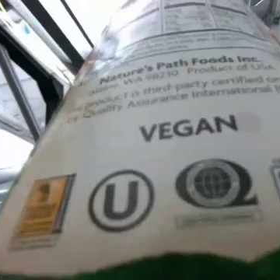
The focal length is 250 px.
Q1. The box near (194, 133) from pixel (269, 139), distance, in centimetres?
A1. 1.8 cm

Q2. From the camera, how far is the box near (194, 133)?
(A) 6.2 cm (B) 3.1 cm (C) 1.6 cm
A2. A

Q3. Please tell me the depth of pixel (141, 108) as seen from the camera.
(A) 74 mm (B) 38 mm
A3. A

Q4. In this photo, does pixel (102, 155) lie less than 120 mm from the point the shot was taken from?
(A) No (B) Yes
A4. B

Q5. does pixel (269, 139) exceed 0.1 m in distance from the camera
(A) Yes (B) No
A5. B

